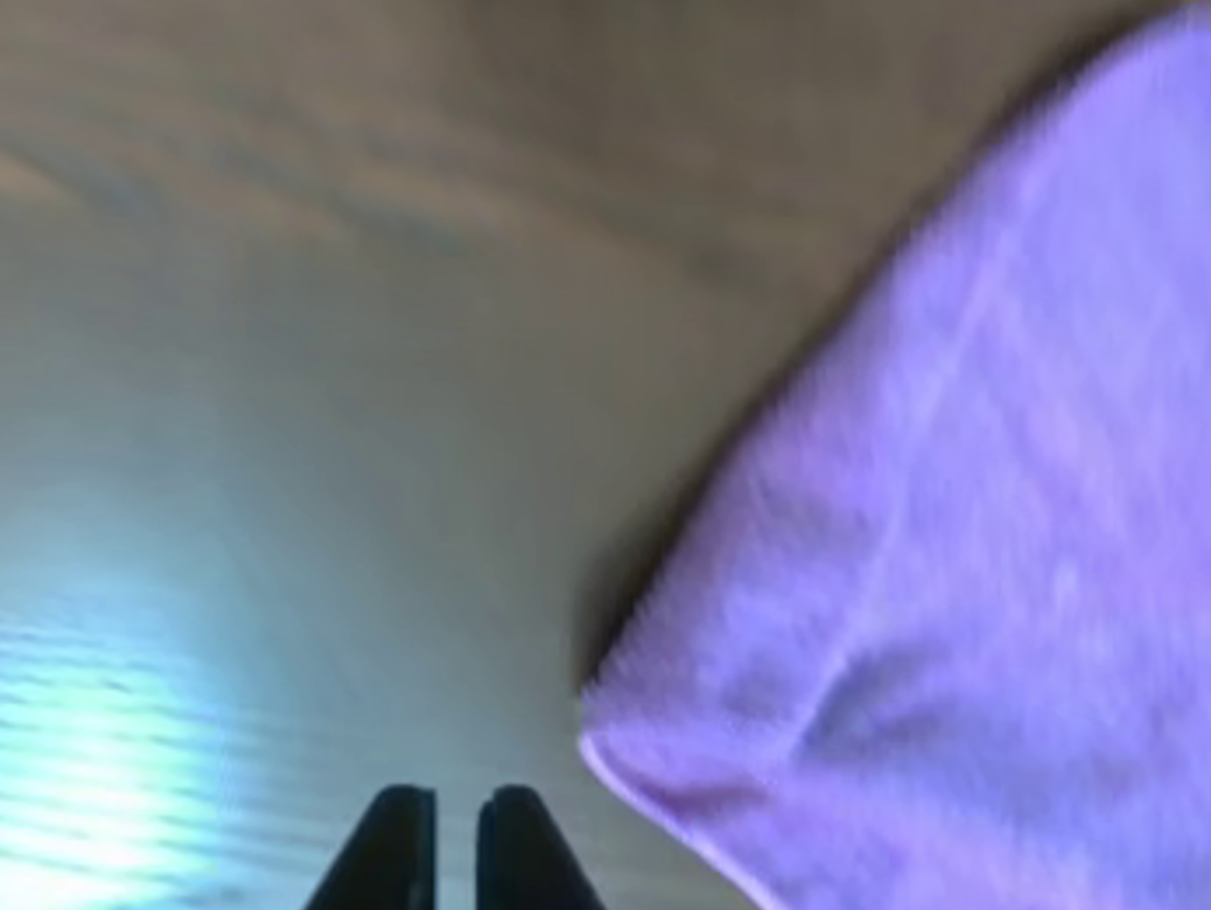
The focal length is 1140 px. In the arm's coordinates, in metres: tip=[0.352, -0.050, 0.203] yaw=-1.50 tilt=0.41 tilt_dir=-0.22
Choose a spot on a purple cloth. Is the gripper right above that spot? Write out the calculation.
Purple cloth: pixel (1013, 701)
Going straight down, the gripper lands at: (352, 511)
Offset right in the image: about 0.188 m
Offset up in the image: about -0.055 m
Image right, in the arm's axes = (cos(yaw), sin(yaw)) = (cos(-1.50), sin(-1.50)) = (0.071, -0.997)
Image up, in the arm's axes = (-sin(yaw), cos(yaw)) = (0.997, 0.071)
Move = offset right * image right + offset up * image up = 0.188 * (0.071, -0.997) + (-0.055) * (0.997, 0.071) = (-0.041, -0.191) m
New position = tip + move = (0.352, -0.050) + (-0.041, -0.191) = (0.311, -0.241) m
Length of the move = sqrt((-0.041)^2 + (-0.191)^2) = 0.195 m
Lined up (within 0.02 m)? 0.195 >= 0.02, so no
